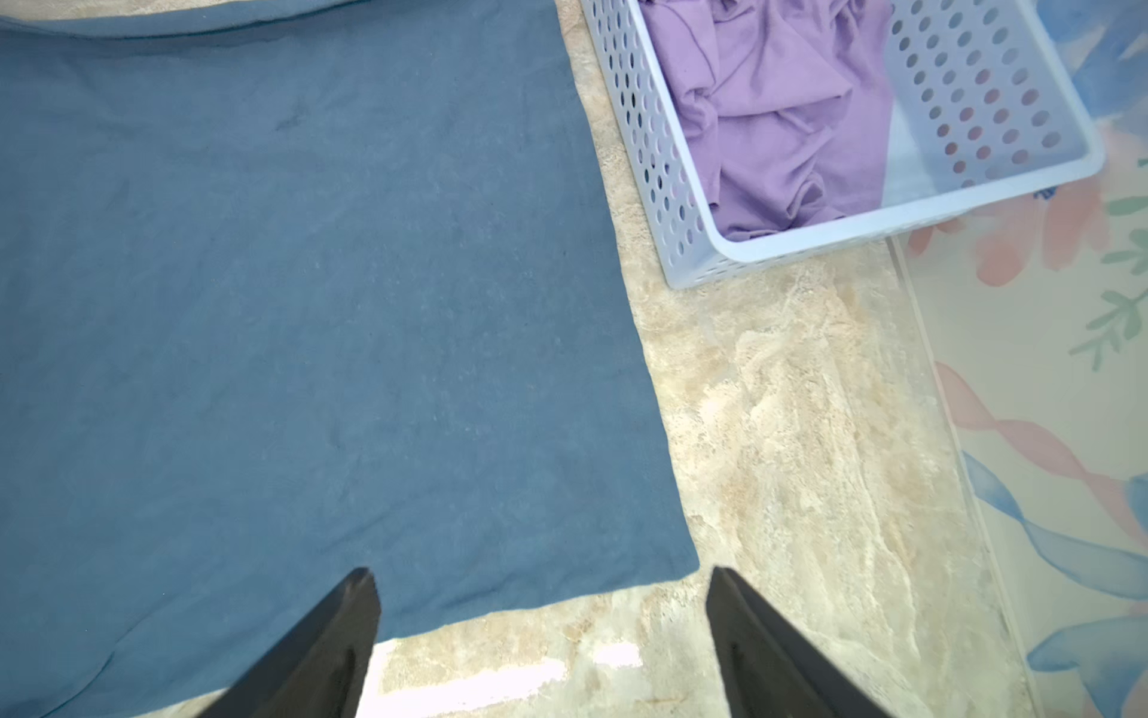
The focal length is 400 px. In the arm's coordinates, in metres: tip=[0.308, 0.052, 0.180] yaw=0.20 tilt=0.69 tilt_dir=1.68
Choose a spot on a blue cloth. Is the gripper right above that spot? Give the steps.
Blue cloth: pixel (324, 367)
Where the gripper would land: (533, 506)
Error right in the image ≈ -0.137 m
Error up in the image ≈ 0.082 m
Image right, in the arm's axes = (cos(yaw), sin(yaw)) = (cos(0.20), sin(0.20)) = (0.980, 0.199)
Image up, in the arm's axes = (-sin(yaw), cos(yaw)) = (-0.199, 0.980)
Move = error right × image right + error up × image up = -0.137 × (0.980, 0.199) + 0.082 × (-0.199, 0.980) = (-0.151, 0.053) m
Goal = tip + move = (0.308, 0.052) + (-0.151, 0.053) = (0.157, 0.105) m
Length of the move = √((-0.151)² + 0.053²) = 0.160 m
Lined up (within 0.02 m)? 0.160 ≥ 0.02, so no
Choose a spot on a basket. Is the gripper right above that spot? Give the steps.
Basket: pixel (994, 136)
Where the gripper would land: (533, 506)
Error right in the image ≈ 0.312 m
Error up in the image ≈ 0.232 m
Image right, in the arm's axes = (cos(yaw), sin(yaw)) = (cos(0.20), sin(0.20)) = (0.980, 0.199)
Image up, in the arm's axes = (-sin(yaw), cos(yaw)) = (-0.199, 0.980)
Move = error right × image right + error up × image up = 0.312 × (0.980, 0.199) + 0.232 × (-0.199, 0.980) = (0.260, 0.289) m
Goal = tip + move = (0.308, 0.052) + (0.260, 0.289) = (0.568, 0.341) m
Length of the move = √(0.260² + 0.289²) = 0.389 m
Lined up (within 0.02 m)? 0.389 ≥ 0.02, so no
